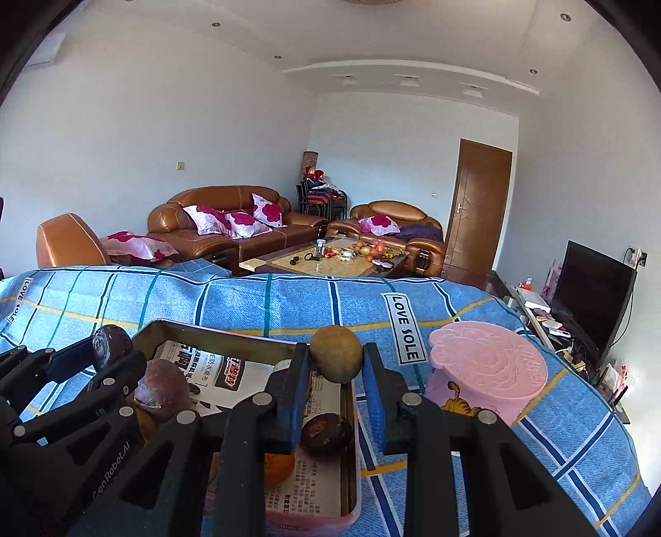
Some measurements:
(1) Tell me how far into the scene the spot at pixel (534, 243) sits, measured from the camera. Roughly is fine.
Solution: About 228 centimeters
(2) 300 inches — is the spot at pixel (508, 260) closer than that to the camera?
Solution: Yes
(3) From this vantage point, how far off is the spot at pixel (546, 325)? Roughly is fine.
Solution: About 114 centimeters
